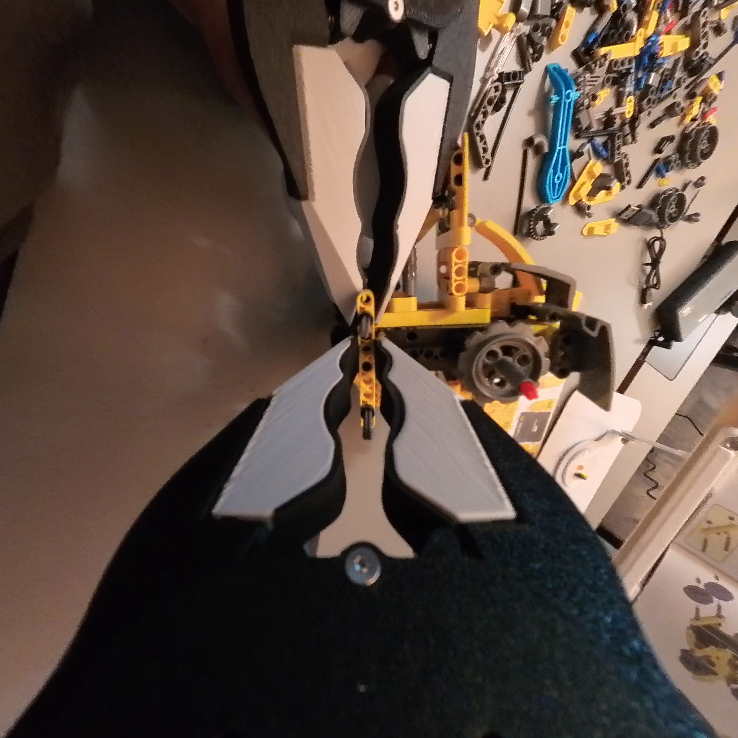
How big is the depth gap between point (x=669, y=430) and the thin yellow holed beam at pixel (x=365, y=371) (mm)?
1906
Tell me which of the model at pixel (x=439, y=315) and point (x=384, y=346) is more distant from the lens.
model at pixel (x=439, y=315)
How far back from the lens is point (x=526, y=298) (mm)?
165
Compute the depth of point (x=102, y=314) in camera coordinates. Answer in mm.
193
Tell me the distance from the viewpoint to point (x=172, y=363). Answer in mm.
216
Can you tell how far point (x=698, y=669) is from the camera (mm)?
243
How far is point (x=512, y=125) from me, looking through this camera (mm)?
246
